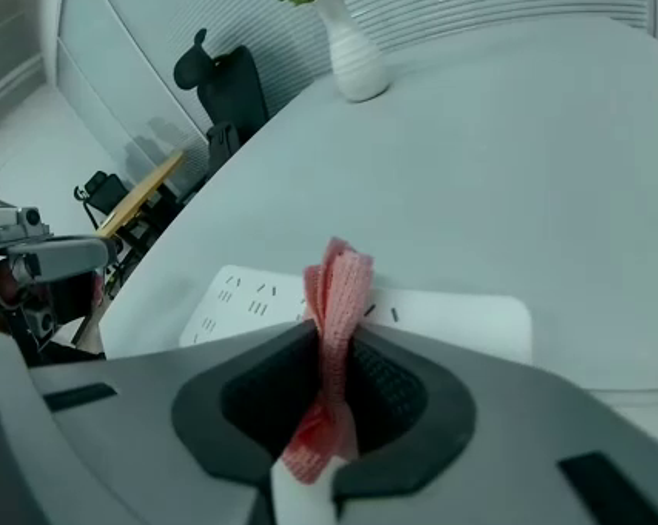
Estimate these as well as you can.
Between point column 396, row 90 and point column 244, row 68, the more distant from the lens is point column 244, row 68.
Going straight from point column 204, row 133 to point column 396, row 90 covers 144.7 centimeters.
Looking through the camera, point column 144, row 236 is about 226.0 centimeters away.
The direct distance between point column 144, row 236 and point column 244, row 68 works out to 245.6 centimeters.
The image puts point column 409, row 42 at a depth of 51.0 centimeters.
Going straight from point column 409, row 42 to point column 424, row 114 covers 57.7 centimeters.
Taking point column 487, row 276 as the reference, point column 204, row 133 is farther away by 114.4 centimeters.
